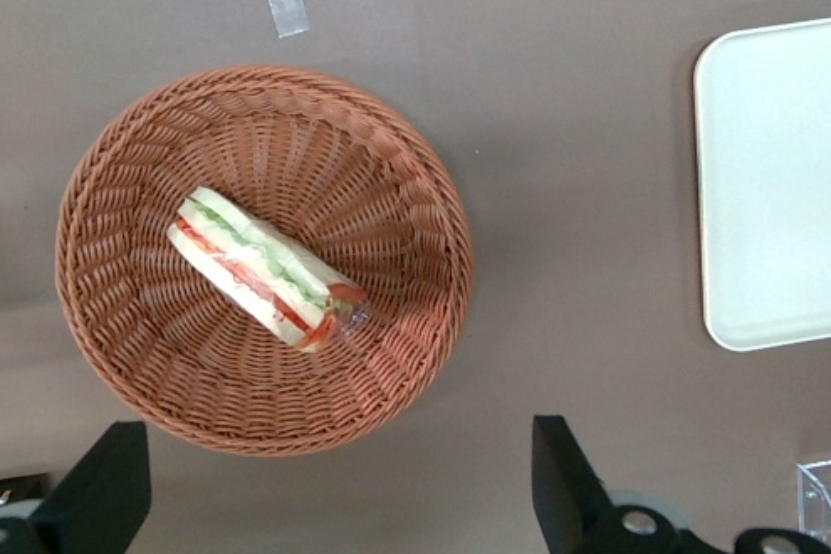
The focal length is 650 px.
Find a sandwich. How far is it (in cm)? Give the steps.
Location: (269, 269)
Edges: (235, 302), (284, 236)
Size in pixels = √((284 − 235)² + (302 − 236)²) = 82 px
True size ≈ 5.4 cm
Depth = focal length × true size ÷ size in pixels = 650 × 5.4 ÷ 82 = 42.8 cm
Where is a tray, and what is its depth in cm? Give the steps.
Location: (783, 197)
Edges: (803, 22), (817, 339)
Size in pixels = √((817 − 803)² + (339 − 22)²) = 317 px
True size ≈ 26.6 cm
Depth = focal length × true size ÷ size in pixels = 650 × 26.6 ÷ 317 = 54.5 cm
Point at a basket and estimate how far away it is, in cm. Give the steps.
Location: (130, 314)
Edges: (56, 261), (472, 261)
Size in pixels = 472 − 56 = 416 px
True size ≈ 29.6 cm
Depth = focal length × true size ÷ size in pixels = 650 × 29.6 ÷ 416 = 46.2 cm
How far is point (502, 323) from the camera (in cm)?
54.1
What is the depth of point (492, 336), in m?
0.543
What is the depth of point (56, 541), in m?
0.098
